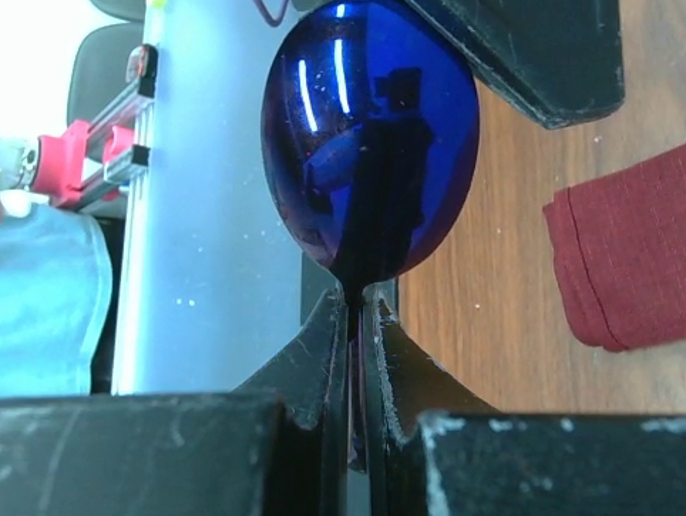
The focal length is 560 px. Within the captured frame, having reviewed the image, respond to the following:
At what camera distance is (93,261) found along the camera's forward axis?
3.328ft

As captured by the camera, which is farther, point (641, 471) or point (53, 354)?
point (53, 354)

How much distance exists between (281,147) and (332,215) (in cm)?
1.6

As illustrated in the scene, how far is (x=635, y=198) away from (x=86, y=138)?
0.999 m

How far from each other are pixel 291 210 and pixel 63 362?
37.84 inches

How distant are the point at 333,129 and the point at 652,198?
8.39 inches

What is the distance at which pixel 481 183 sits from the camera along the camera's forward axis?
14.18 inches

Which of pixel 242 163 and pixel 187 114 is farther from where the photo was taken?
pixel 187 114

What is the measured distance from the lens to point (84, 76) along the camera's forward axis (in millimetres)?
1325

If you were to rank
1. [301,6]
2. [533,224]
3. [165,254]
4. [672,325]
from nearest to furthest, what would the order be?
[672,325] → [533,224] → [301,6] → [165,254]

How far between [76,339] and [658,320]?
93.1cm

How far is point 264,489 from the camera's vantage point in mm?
34

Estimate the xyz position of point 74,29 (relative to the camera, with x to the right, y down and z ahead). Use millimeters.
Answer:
(-1052, -897, 2178)

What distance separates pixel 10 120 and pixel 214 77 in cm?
211.4

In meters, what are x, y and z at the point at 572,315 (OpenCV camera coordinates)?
(0.115, 0.029, 0.276)

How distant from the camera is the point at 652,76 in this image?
279 mm

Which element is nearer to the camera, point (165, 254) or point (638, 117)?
point (638, 117)

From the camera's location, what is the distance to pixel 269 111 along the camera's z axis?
0.104 m

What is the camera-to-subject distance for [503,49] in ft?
0.272

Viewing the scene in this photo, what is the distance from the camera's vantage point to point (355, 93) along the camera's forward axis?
9.3 centimetres

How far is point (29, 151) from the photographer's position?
104.7 cm

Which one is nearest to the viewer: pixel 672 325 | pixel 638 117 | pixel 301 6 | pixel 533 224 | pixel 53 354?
pixel 672 325

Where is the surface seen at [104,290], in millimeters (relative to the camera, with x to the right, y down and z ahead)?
(-422, 56, 1008)
